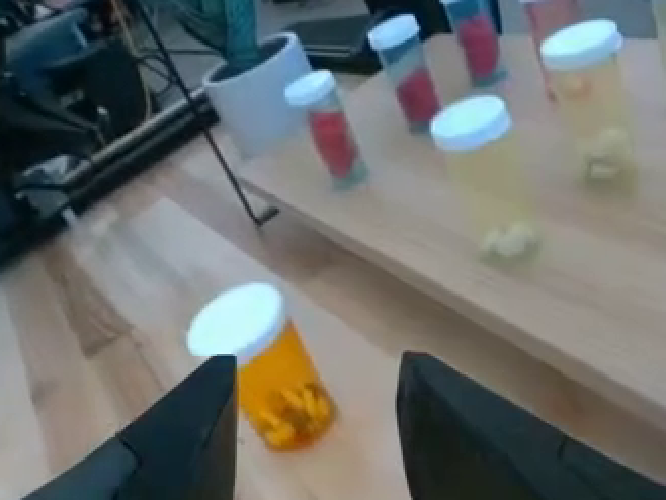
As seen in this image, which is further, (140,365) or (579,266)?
(140,365)

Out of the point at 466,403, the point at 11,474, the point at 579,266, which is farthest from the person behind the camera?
the point at 11,474

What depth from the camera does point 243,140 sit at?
1.954 feet

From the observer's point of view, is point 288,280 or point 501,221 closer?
point 501,221

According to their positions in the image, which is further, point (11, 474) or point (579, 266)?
point (11, 474)

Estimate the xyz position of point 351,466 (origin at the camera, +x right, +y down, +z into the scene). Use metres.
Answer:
(0.007, 0.092, 0.276)

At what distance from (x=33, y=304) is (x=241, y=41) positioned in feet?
0.966

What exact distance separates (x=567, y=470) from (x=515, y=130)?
0.311 m

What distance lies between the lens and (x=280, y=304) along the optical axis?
0.274 meters

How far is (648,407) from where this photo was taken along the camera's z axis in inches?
7.98

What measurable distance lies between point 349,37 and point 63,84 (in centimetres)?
32.1

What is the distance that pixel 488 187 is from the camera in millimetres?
258

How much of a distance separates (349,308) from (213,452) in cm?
29.0

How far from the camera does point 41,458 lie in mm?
363

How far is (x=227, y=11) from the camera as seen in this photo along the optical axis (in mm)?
563

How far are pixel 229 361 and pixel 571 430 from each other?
7.65 inches

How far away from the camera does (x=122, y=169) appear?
715 millimetres

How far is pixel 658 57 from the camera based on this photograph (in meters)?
0.359

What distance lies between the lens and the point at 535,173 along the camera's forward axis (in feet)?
1.045

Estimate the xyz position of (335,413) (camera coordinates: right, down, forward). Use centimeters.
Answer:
(0.0, 7.6, 30.5)

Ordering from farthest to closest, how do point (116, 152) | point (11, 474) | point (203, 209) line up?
point (116, 152)
point (203, 209)
point (11, 474)

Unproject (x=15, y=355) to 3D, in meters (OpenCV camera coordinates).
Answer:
(-0.247, 0.082, 0.481)

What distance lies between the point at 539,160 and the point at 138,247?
34.9cm
